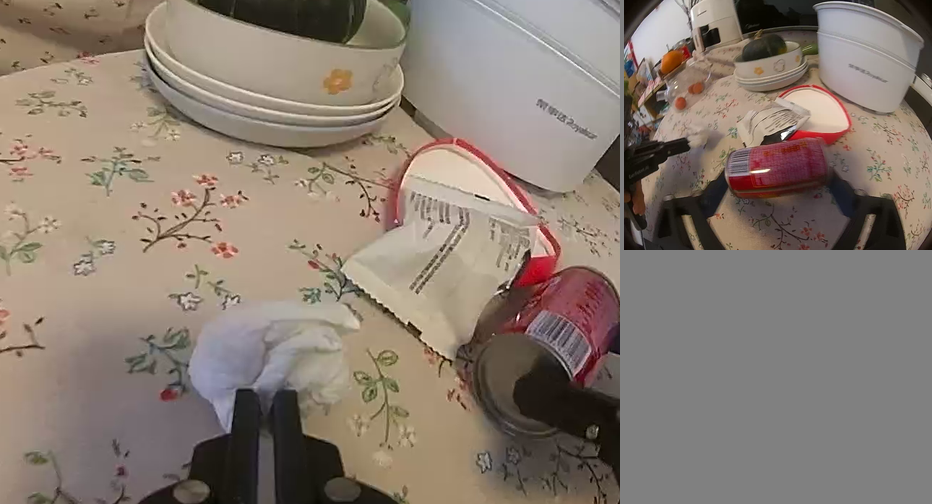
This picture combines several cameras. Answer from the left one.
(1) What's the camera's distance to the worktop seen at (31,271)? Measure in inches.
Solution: Roughly 6.1 inches.
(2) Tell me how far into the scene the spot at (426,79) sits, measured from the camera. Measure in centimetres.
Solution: Roughly 31.7 centimetres.
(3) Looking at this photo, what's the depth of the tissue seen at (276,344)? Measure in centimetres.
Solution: Roughly 12.4 centimetres.
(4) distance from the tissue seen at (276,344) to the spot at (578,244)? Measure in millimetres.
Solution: Roughly 297 millimetres.
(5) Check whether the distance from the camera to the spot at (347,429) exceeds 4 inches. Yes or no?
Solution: Yes.
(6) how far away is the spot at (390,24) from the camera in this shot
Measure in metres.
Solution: Roughly 0.267 metres.
